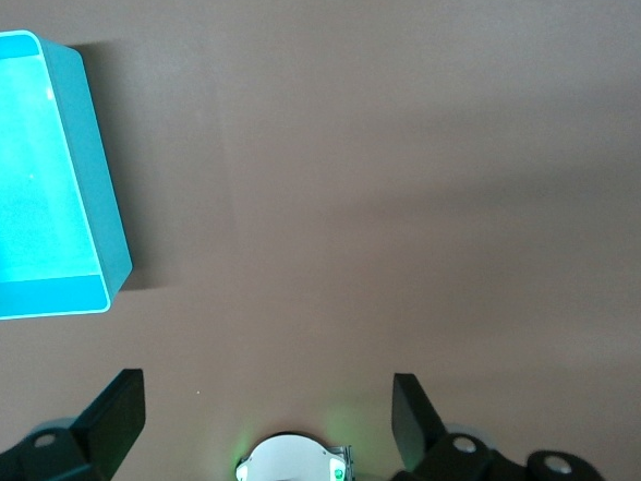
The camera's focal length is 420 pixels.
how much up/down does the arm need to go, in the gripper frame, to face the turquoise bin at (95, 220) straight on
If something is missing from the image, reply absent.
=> Up 5.1 centimeters
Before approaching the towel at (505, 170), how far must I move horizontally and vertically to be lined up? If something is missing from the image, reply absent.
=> absent
